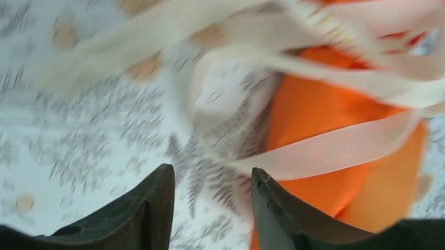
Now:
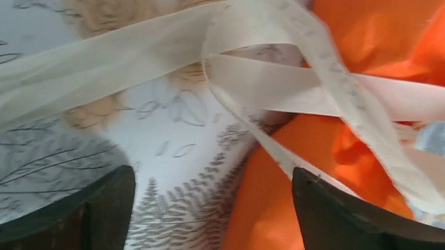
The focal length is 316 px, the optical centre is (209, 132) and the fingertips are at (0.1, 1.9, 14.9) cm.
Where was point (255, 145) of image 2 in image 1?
[273, 90]
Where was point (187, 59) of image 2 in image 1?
[194, 27]
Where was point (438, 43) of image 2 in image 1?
out of view
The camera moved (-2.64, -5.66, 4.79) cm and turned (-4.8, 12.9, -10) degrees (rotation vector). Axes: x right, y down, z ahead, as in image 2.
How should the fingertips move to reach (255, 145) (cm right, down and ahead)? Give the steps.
Match in image 1: (273, 90)
Lens distortion: small
Corrected for the turn = (273, 90) rotated by (4.8, -12.9, 10) degrees = (210, 70)
Shift in y = 70 - 145 = -75 px
Pixels from centre = 70 - 132 = -62 px
Depth = (focal length * move down - pixels from centre * move ahead) / shift = (316 * (-5.66) - (-62) * 4.79) / (-75) = (-1788.56 - (-296.98)) / (-75) = -1491.58 / (-75) = 19.9 cm
Right of the camera = (x - centre x) * depth / focal length = (255 - 209) * 19.9 / 316 = 2.9 cm
Down from the camera = (y - centre y) * depth / focal length = (145 - 132) * 19.9 / 316 = 0.8 cm
Offset = (right, down, depth) - fingertips = (2.9, 0.8, 19.9) - (0.1, 1.9, 14.9) = (2.8, -1.1, 5.0) cm
Would the fingertips close on that exact spot? no
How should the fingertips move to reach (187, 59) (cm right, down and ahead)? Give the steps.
Match in image 1: (194, 27)
Lens distortion: small
Corrected for the turn = (194, 27) rotated by (4.8, -12.9, 10) degrees = (142, -15)
Shift in y = -15 - 59 = -74 px
Pixels from centre = -15 - 132 = -147 px
Depth = (focal length * move down - pixels from centre * move ahead) / shift = (316 * (-5.66) - (-147) * 4.79) / (-74) = (-1788.56 - (-704.13)) / (-74) = -1084.43 / (-74) = 14.7 cm
Right of the camera = (x - centre x) * depth / focal length = (187 - 209) * 14.7 / 316 = -1.0 cm
Down from the camera = (y - centre y) * depth / focal length = (59 - 132) * 14.7 / 316 = -3.4 cm
Offset = (right, down, depth) - fingertips = (-1.0, -3.4, 14.7) - (0.1, 1.9, 14.9) = (-1.1, -5.3, -0.2) cm
Would the fingertips close on that exact spot? no
